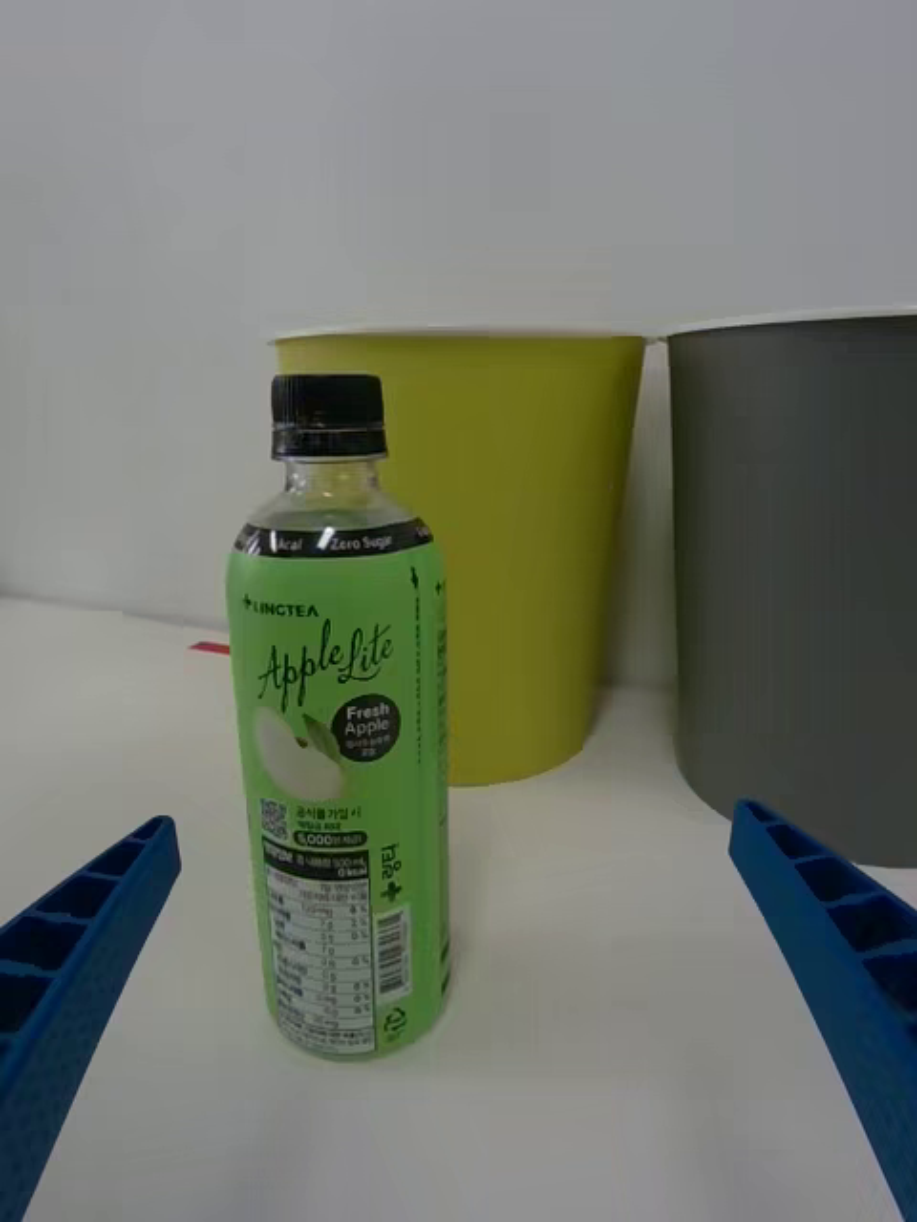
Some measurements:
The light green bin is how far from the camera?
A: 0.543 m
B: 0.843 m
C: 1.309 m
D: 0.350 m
D

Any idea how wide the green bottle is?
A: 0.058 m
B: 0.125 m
A

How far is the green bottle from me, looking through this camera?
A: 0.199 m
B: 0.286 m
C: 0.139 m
A

